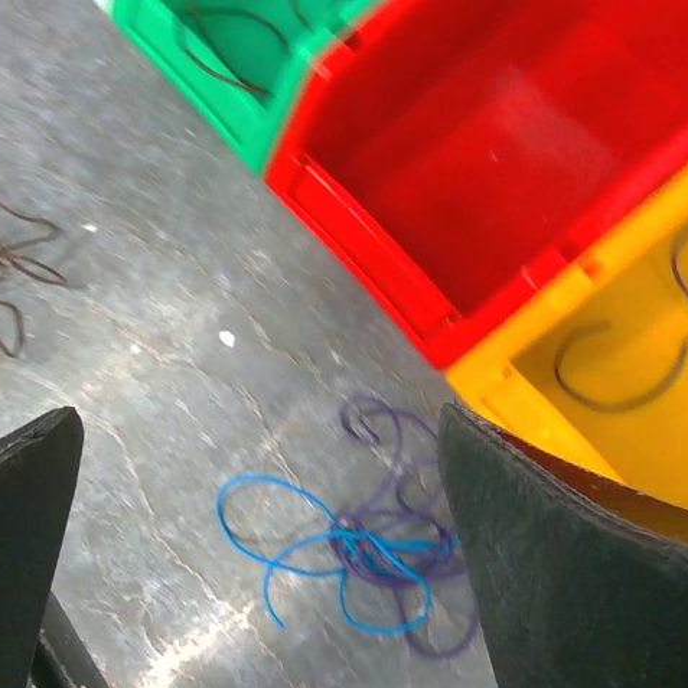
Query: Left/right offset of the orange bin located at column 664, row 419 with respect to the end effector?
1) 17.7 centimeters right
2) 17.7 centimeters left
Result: 1)
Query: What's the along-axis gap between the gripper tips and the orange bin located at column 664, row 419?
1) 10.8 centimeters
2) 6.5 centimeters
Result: 2)
